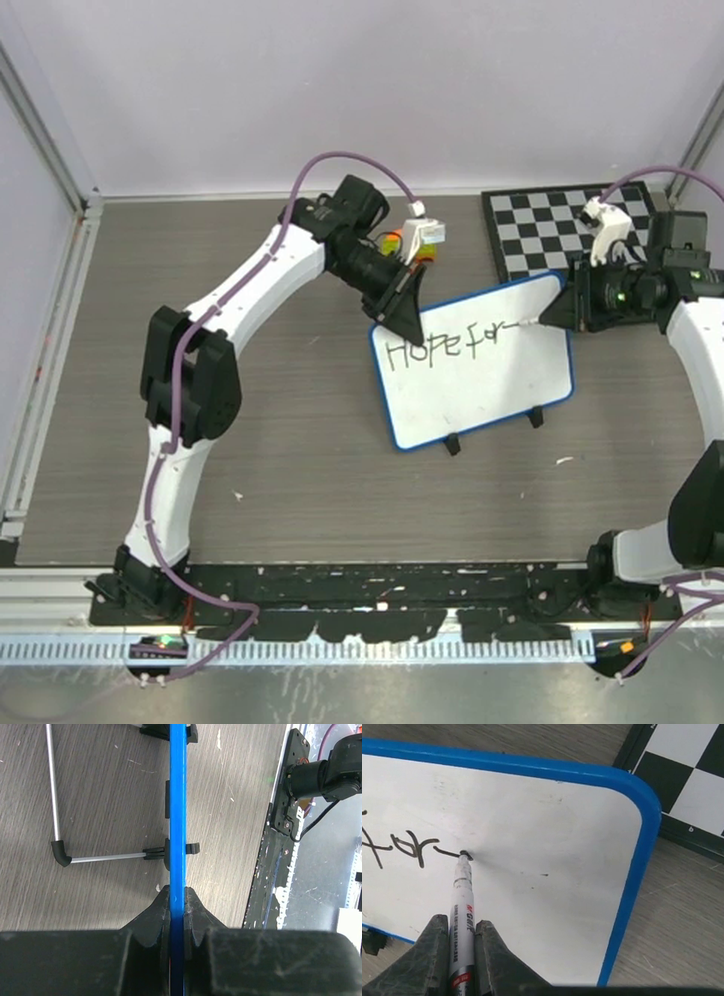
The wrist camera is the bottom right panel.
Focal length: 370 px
Is point (553,848) set back farther from the camera than the board seen at (558,896)?
Answer:
no
If you measured from the camera, would point (655,757) or the white marker seen at (461,905) be closer? Tell me briefly.
Answer:
The white marker seen at (461,905), I think.
Distance from the board seen at (558,896) to point (655,757) (centimetres)? Tell me briefly.
Answer:
Looks like 13.9cm.
Give the depth of point (447,865) relative to the camera. Give it in centimetres. Answer in a sentence.
Answer:
It's 21.0cm away.
Distance of point (571,753) relative to the white marker seen at (461,905) (centimetres)? Answer in a sentence.
Answer:
I get 21.5cm.
So is point (571,753) further from the camera than 20cm, would you say?
Answer:
yes
From this vantage point, how far off is point (501,959) (centimetres)? Answer in a sentence.
Answer:
The camera is 9.8cm from point (501,959).
What is the depth value of point (509,907) (centimetres)? Tell me briefly.
Answer:
Approximately 23.0cm.
